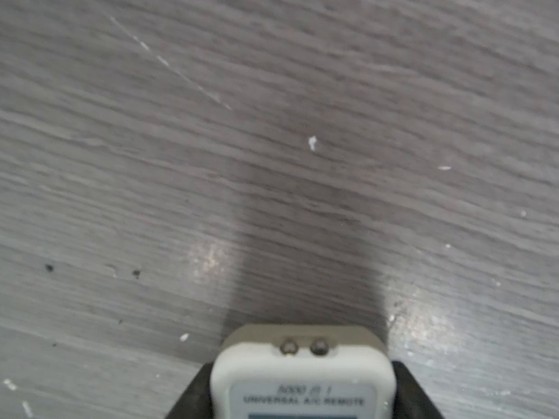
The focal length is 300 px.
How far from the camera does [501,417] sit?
0.102 m

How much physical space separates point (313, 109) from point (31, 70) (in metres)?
0.074

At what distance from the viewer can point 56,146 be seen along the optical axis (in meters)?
0.088

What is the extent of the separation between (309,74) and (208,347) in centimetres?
8.6

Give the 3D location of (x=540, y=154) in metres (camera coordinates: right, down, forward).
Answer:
(0.071, -0.014, 0.077)

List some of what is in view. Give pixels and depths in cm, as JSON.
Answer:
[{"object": "remote control", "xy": [301, 418], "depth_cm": 7.4}]

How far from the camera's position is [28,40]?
8.1 centimetres

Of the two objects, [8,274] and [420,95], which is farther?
[8,274]

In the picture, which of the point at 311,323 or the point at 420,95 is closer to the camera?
the point at 420,95

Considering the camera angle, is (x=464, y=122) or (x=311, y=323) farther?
(x=311, y=323)

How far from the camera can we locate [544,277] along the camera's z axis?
86 millimetres

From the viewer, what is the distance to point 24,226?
0.096 m

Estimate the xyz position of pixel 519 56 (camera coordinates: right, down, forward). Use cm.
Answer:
(6.0, -3.6, 7.1)

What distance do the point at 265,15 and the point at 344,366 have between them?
8.2 cm

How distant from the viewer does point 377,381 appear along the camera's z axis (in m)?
0.071

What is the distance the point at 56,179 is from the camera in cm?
9.1

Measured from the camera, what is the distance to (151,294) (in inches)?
3.90

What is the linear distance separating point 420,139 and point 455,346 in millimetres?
65
